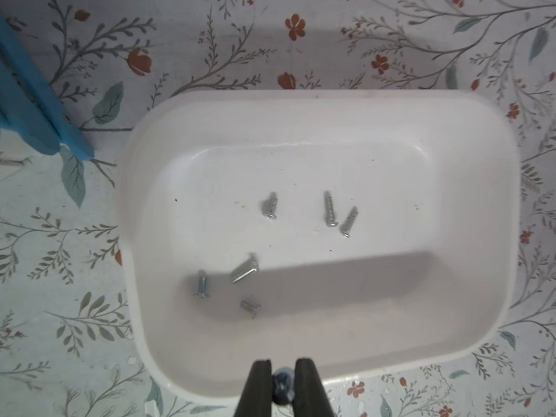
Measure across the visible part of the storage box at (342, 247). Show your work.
Physical size: about 25.1 cm
Endpoints: (120, 250), (517, 245)
Size in the image = sqrt((517 - 120)^2 + (250 - 245)^2) = 397 px
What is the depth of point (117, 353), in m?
0.196
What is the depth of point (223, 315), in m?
0.197
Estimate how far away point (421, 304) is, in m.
0.229
